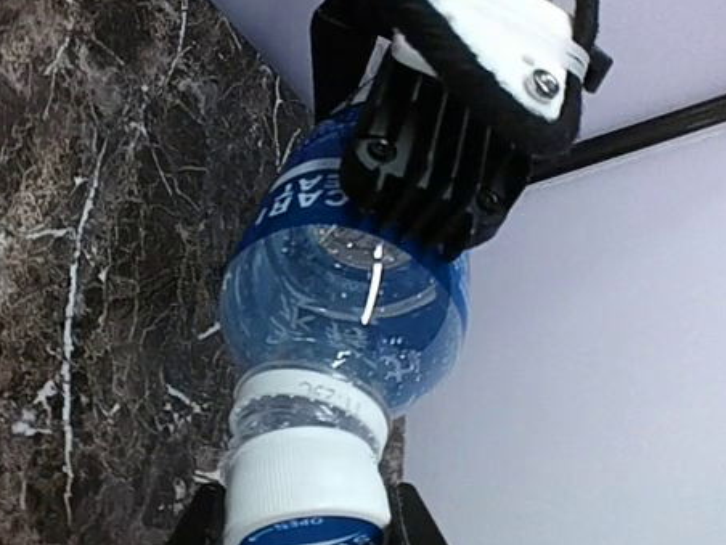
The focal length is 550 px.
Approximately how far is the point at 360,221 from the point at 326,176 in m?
0.014

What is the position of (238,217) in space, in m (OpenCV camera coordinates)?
(-0.119, -0.052, 0.513)

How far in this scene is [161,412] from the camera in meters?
0.379

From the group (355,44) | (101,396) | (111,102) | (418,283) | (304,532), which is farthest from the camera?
(111,102)

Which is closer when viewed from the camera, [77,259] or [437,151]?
[437,151]

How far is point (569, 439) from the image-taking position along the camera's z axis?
63.8cm

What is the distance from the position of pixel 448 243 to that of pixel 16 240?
30.2 cm

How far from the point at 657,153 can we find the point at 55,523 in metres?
0.869

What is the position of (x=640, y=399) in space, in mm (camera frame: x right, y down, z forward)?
(344, 160, 615)

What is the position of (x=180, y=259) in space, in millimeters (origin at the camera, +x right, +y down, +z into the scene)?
(-149, -10, 433)

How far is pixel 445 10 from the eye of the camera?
10.3 cm

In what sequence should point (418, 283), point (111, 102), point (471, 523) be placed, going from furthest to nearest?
point (471, 523) → point (111, 102) → point (418, 283)

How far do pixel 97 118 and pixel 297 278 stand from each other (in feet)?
1.147

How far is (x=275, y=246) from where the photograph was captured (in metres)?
0.113

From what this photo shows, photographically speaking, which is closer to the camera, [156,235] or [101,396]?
[101,396]

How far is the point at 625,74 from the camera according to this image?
2.251 ft

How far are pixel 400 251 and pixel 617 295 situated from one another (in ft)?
2.225

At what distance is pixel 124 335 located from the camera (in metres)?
0.365

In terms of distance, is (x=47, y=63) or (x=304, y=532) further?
(x=47, y=63)

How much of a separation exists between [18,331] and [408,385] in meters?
0.278

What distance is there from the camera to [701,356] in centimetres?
59.7

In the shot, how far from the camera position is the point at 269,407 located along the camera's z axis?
10.0 cm

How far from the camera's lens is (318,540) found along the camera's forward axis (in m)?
0.087
